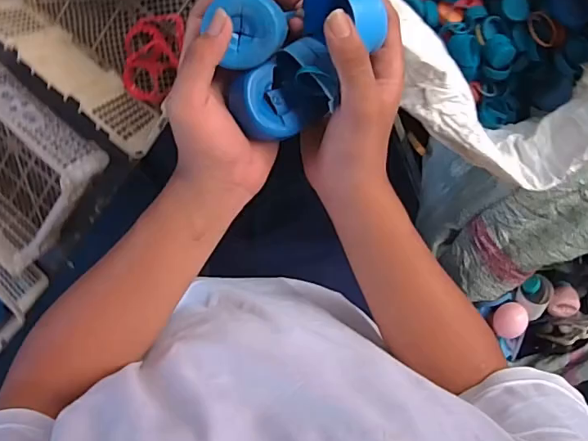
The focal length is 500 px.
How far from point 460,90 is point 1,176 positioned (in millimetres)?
977

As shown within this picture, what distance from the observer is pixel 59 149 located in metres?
0.851

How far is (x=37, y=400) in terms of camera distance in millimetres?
342

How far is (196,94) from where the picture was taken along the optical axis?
0.301m

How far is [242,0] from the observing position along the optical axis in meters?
0.304

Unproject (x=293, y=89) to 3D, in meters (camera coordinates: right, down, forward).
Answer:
(0.000, -0.089, 0.334)

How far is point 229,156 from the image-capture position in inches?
12.89

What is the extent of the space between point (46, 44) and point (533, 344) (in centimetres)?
109.2

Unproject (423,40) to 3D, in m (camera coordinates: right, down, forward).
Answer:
(0.113, -0.150, 0.399)

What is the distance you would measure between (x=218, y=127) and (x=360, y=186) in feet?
0.344

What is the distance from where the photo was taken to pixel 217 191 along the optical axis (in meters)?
0.338

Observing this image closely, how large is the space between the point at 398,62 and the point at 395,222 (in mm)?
115

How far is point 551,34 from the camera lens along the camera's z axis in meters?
0.480

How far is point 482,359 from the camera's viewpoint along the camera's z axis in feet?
1.285

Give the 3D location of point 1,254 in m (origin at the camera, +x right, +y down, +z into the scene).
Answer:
(-0.597, 0.084, 0.906)

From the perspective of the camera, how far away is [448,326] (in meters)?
0.390
